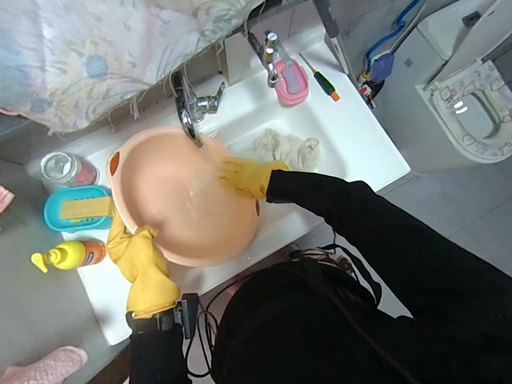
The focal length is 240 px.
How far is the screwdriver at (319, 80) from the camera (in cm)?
72.4
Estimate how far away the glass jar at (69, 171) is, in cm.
60.6
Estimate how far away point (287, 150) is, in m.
0.769
